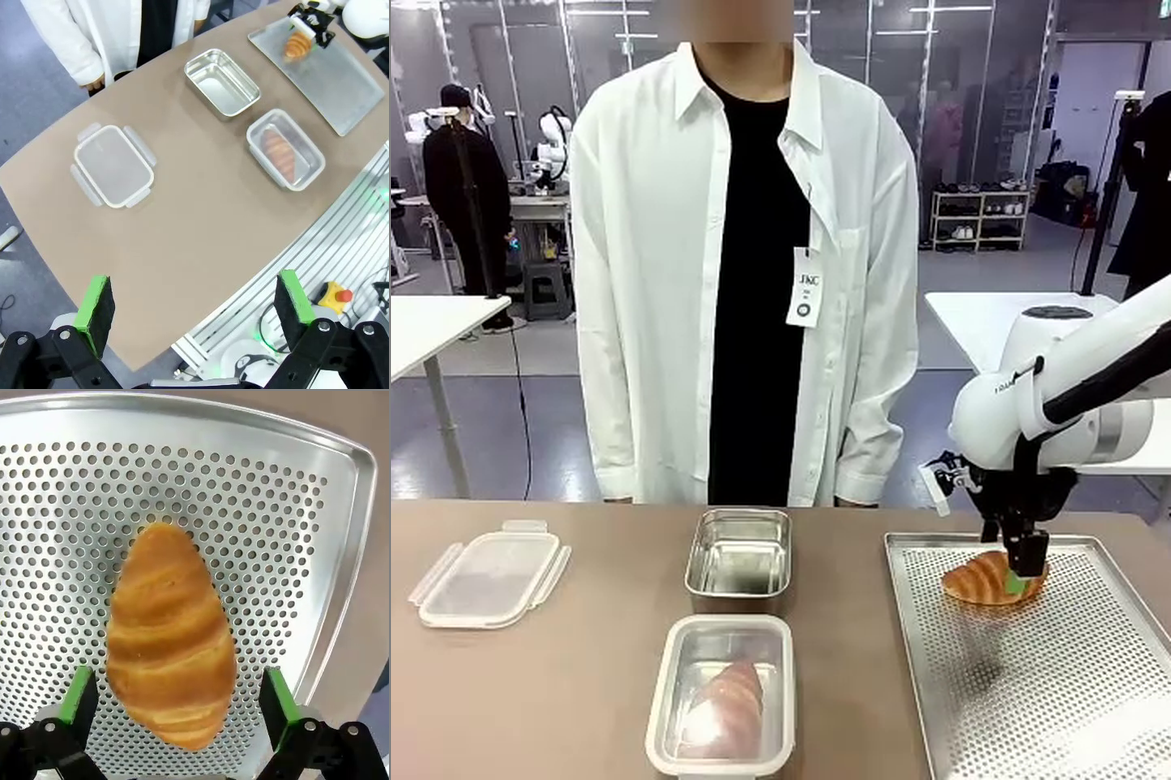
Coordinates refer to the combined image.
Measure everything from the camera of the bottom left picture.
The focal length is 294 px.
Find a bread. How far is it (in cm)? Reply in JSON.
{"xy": [170, 634], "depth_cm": 12.8}
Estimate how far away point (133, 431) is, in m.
0.129
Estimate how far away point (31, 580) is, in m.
0.154
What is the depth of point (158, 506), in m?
0.146
